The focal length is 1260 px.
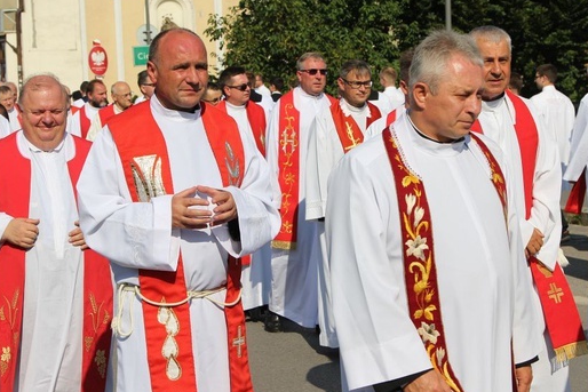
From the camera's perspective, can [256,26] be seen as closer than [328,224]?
No

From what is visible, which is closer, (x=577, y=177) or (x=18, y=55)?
(x=577, y=177)

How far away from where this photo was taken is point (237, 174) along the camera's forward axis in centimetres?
517

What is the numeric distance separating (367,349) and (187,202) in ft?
3.52

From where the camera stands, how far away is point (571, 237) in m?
14.7

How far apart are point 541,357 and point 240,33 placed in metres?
19.6

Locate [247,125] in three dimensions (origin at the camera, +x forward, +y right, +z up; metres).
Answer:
(11.57, -0.42, 0.65)

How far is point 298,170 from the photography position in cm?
1047

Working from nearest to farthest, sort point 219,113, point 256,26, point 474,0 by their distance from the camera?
point 219,113, point 256,26, point 474,0

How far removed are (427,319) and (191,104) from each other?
1488mm

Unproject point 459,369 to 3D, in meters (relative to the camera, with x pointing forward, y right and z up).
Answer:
(4.16, 0.55, -0.57)

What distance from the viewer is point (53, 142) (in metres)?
6.09

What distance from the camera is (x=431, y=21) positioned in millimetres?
32333

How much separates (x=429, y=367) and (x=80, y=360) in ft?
8.27

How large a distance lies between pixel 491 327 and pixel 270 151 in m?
6.56

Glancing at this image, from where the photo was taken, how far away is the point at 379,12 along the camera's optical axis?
2779cm

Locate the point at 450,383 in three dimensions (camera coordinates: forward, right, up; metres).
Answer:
(4.13, 0.51, -0.61)

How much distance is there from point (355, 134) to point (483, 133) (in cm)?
344

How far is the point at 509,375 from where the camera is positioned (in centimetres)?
428

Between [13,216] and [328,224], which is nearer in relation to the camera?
[328,224]

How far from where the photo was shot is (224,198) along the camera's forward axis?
190 inches

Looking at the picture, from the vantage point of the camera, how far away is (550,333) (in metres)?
5.74

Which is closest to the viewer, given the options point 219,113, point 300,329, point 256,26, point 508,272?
point 508,272
